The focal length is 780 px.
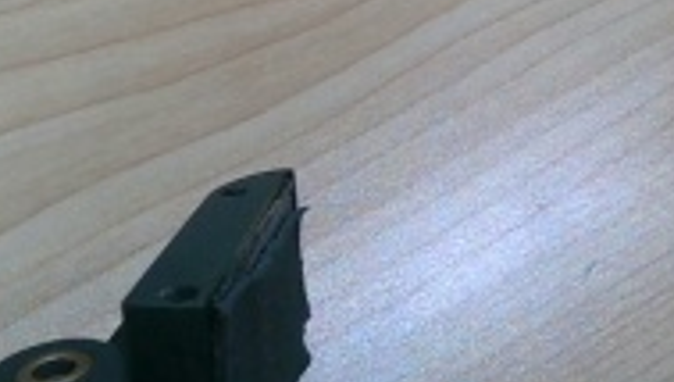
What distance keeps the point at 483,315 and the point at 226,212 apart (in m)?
0.056

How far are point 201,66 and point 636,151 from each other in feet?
0.285

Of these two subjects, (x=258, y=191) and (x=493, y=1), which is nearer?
(x=258, y=191)

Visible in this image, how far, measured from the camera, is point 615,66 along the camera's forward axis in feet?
0.533

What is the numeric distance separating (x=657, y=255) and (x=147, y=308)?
0.328 feet

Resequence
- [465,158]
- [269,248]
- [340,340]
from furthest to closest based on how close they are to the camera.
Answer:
[465,158]
[340,340]
[269,248]

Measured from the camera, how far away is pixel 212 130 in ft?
0.481

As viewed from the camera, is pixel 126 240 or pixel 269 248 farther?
pixel 126 240

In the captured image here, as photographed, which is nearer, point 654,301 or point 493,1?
point 654,301

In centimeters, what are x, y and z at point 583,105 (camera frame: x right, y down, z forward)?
(5.1, -1.8, 15.6)

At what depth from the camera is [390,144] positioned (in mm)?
148

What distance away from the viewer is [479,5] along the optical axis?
168 mm

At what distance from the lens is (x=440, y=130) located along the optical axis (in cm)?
15.0

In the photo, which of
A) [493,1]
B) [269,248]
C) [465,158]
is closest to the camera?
[269,248]

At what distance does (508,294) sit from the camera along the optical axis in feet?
0.435

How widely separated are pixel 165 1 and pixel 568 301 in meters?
0.098

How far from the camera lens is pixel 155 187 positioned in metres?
0.140

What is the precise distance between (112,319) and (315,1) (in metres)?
0.077

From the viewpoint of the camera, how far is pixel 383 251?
13.6 cm

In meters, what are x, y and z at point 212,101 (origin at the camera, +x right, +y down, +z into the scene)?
(-0.022, -0.016, 0.150)

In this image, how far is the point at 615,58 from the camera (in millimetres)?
163

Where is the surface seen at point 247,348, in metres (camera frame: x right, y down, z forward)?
(-0.009, 0.016, 0.081)
